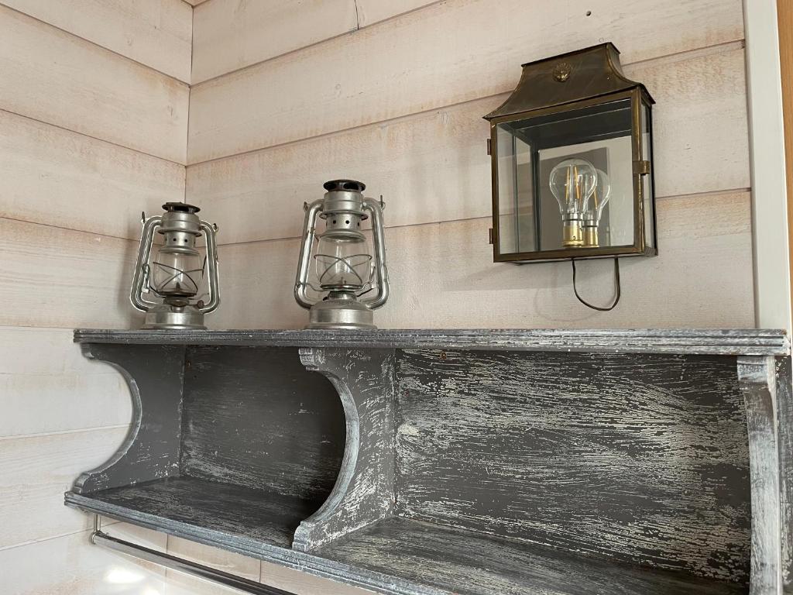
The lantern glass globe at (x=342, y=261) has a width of 0.09 m.
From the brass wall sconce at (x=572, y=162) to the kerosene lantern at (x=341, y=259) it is 0.40 m.
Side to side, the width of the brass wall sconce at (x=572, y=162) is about 0.24 m.
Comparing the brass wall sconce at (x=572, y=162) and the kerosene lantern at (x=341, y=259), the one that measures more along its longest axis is the brass wall sconce.
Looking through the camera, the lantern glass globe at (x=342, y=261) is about 1.35 m away.
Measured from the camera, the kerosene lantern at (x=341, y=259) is 1.35 m away.
